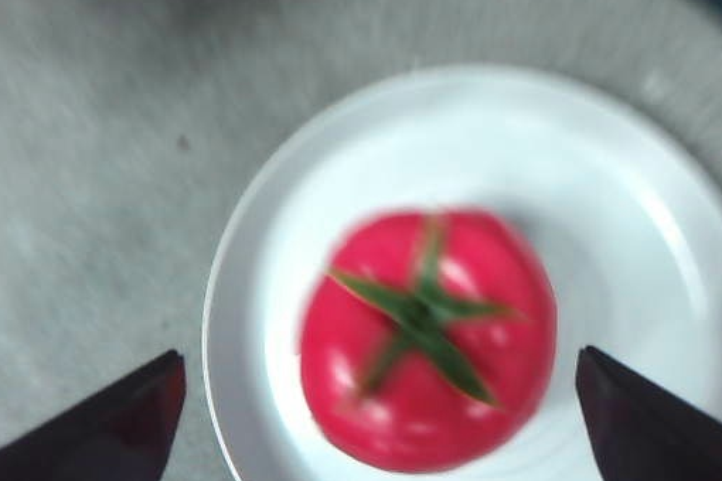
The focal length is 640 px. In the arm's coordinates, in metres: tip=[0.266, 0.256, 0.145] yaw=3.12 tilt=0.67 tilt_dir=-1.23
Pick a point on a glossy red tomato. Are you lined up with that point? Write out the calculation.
Glossy red tomato: at (426, 338)
Spot straight below the gripper: (432, 372)
Offset right in the image ~ -0.002 m
Offset up in the image ~ 0.008 m
Image right, in the arm's axes = (cos(yaw), sin(yaw)) = (cos(3.12), sin(3.12)) = (-1.000, 0.022)
Image up, in the arm's axes = (-sin(yaw), cos(yaw)) = (-0.022, -1.000)
Move = offset right * image right + offset up * image up = -0.002 * (-1.000, 0.022) + 0.008 * (-0.022, -1.000) = (0.002, -0.008) m
New position = tip + move = (0.266, 0.256) + (0.002, -0.008) = (0.268, 0.248) m
Length of the move = sqrt(0.002**2 + (-0.008)**2) = 0.008 m
Lined up (within 0.02 m)? 0.008 < 0.02, so yes
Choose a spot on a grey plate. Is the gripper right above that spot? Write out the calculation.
Grey plate: at (667, 232)
Spot straight below the gripper: (432, 372)
Offset right in the image ~ 0.070 m
Offset up in the image ~ 0.047 m
Image right, in the arm's axes = (cos(yaw), sin(yaw)) = (cos(3.12), sin(3.12)) = (-1.000, 0.022)
Image up, in the arm's axes = (-sin(yaw), cos(yaw)) = (-0.022, -1.000)
Move = offset right * image right + offset up * image up = 0.070 * (-1.000, 0.022) + 0.047 * (-0.022, -1.000) = (-0.071, -0.045) m
New position = tip + move = (0.266, 0.256) + (-0.071, -0.045) = (0.195, 0.211) m
Length of the move = sqrt((-0.071)**2 + (-0.045)**2) = 0.084 m
Lined up (within 0.02 m)? 0.084 >= 0.02, so no
